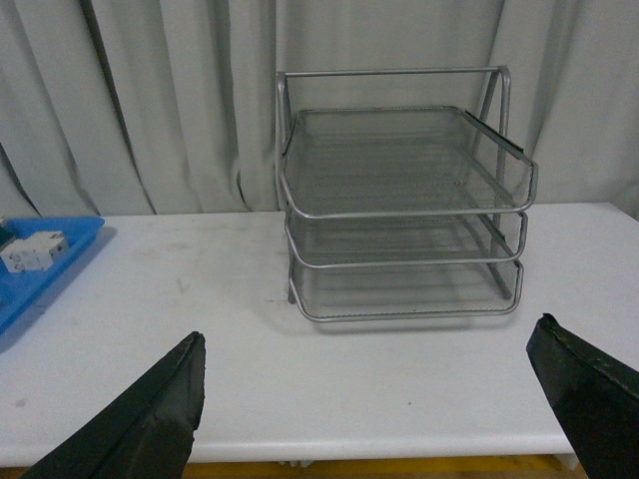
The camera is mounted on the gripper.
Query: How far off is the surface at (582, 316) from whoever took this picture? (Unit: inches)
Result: 19.4 inches
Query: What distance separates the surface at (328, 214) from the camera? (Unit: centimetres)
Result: 39.0 centimetres
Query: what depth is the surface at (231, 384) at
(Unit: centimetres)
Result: 41.7 centimetres
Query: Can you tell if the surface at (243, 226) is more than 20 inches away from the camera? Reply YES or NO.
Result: YES
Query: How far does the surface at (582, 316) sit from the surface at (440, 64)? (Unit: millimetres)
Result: 418 millimetres
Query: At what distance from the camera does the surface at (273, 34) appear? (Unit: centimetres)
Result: 58.3 centimetres
